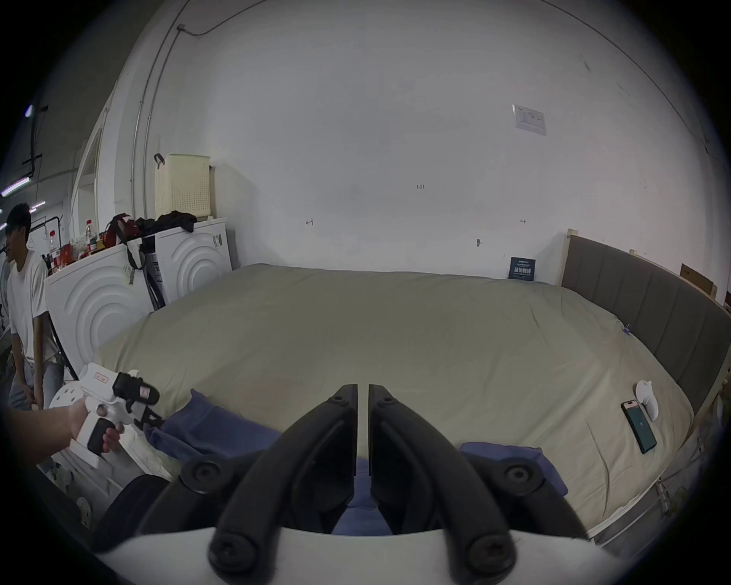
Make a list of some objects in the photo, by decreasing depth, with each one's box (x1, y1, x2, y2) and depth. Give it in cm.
dark blue box: [508, 257, 536, 281]; 106.9 cm
white washing machine: [144, 218, 231, 305]; 89.3 cm

